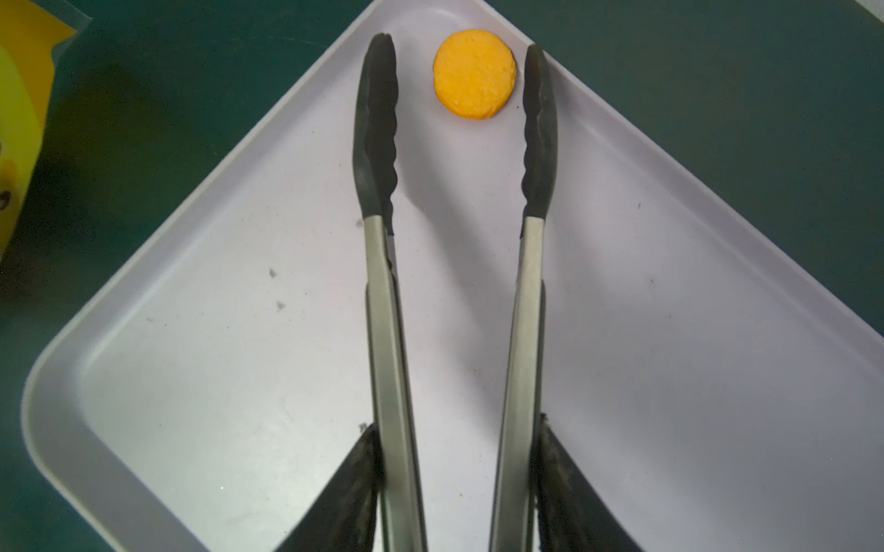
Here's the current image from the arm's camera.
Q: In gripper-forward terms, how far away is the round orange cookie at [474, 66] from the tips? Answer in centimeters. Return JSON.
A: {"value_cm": 12.1}
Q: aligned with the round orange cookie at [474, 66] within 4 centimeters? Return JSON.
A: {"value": false}
